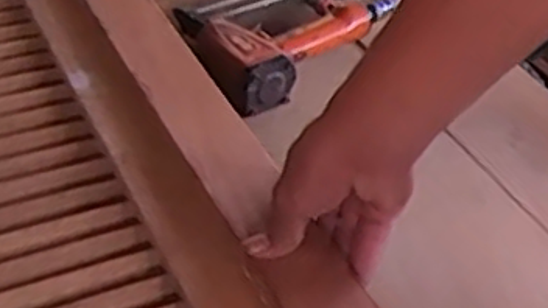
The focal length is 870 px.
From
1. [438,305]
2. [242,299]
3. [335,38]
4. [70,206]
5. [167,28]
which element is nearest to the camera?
[242,299]

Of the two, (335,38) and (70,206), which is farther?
(335,38)

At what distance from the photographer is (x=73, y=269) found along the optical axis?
59.4 cm

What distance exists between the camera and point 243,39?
88.0 centimetres

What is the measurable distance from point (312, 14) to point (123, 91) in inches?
14.13

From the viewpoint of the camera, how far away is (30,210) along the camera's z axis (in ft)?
2.064

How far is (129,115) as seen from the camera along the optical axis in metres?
0.695

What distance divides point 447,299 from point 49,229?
345 mm

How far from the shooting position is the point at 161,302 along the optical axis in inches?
23.00

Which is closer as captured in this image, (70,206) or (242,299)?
(242,299)

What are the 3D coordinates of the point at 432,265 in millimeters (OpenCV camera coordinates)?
(140, 99, 778)

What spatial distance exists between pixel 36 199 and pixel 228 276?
6.34 inches

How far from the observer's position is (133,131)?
2.239ft

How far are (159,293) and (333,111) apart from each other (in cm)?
18.2

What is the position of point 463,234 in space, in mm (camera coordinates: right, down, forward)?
(177, 75, 822)

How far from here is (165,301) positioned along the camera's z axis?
23.05 inches

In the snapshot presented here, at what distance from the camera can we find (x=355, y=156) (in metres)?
0.508

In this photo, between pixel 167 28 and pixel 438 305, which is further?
pixel 167 28

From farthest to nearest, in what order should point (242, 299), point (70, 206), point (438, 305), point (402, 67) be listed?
point (438, 305) → point (70, 206) → point (242, 299) → point (402, 67)

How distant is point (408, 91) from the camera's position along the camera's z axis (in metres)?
0.462

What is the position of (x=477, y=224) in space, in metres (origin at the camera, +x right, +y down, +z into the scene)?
(0.192, 0.067, 0.833)

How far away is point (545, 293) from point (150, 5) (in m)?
0.457

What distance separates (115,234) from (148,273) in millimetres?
44
